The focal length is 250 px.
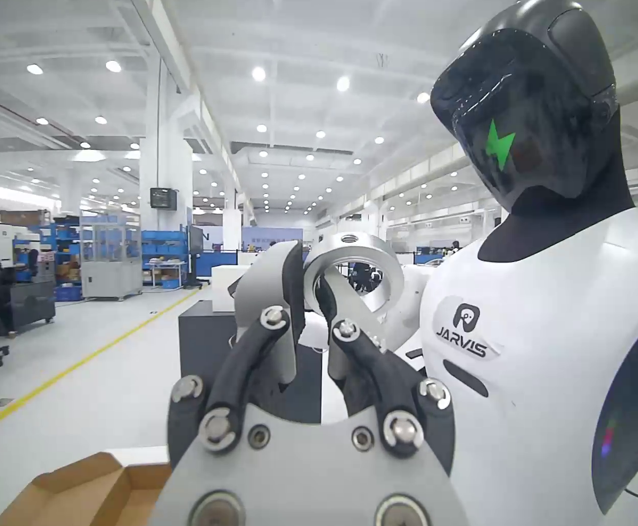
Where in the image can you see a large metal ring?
(371, 294)

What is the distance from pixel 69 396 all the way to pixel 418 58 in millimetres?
6779

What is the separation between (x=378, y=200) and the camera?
7.987 m

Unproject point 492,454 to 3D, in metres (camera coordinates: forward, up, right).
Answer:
(0.259, -0.214, 0.195)

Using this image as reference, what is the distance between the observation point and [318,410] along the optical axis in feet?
4.544

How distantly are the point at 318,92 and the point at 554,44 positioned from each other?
623.2 cm

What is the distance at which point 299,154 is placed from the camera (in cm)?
774.2

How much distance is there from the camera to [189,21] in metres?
3.859

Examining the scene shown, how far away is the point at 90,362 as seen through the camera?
2.407 m

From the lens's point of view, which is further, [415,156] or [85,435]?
[415,156]

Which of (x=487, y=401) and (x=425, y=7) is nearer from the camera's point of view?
(x=487, y=401)

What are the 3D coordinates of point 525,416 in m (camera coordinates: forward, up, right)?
(0.224, -0.149, 0.200)

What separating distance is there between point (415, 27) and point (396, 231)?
520.1 centimetres

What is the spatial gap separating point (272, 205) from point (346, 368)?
844.8 cm

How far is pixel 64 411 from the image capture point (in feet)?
5.365

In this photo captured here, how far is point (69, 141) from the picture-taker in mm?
6041

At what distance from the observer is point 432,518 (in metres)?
0.045

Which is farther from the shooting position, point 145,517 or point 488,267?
point 145,517
